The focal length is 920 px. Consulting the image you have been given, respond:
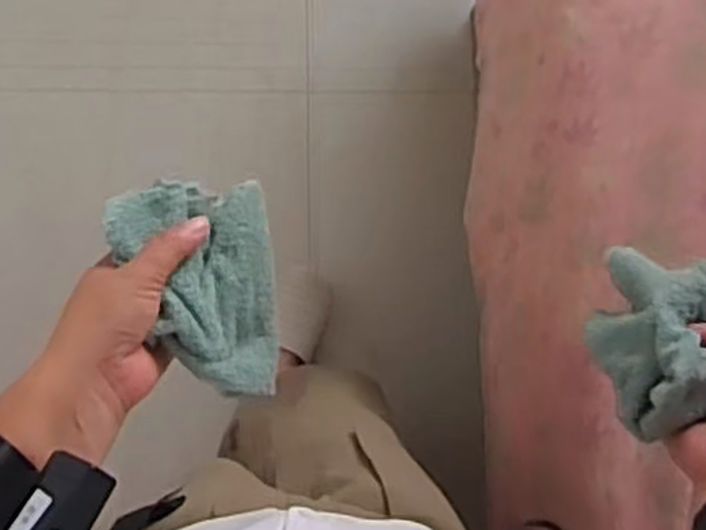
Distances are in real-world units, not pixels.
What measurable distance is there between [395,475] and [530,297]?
0.957 feet

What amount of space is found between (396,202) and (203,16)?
1.580 feet

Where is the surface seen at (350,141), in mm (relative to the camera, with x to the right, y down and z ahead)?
(-10, -202, 1536)

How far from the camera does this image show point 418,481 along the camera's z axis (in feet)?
2.846

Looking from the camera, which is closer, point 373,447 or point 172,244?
point 172,244

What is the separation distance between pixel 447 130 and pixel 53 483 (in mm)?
1202

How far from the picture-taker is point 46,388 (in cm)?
45.1

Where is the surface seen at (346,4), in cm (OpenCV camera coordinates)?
(-1.8, -45.0, 161.9)

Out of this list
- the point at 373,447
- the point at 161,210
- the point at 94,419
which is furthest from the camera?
the point at 373,447

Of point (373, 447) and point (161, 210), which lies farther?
point (373, 447)

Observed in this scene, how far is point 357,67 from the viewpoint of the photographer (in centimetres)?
158.6

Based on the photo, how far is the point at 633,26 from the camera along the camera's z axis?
1034 millimetres

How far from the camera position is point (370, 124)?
1549 millimetres

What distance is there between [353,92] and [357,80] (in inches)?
0.95

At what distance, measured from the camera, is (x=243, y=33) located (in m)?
1.600

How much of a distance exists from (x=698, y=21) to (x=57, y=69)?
1.029 m

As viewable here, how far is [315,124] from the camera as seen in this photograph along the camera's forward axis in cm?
153.9

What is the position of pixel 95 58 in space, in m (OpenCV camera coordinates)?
(-0.456, -0.365, 1.585)

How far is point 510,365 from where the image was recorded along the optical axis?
42.42 inches

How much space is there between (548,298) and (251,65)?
0.767 m

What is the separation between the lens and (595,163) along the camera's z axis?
3.315ft

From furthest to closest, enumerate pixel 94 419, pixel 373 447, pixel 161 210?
1. pixel 373 447
2. pixel 161 210
3. pixel 94 419
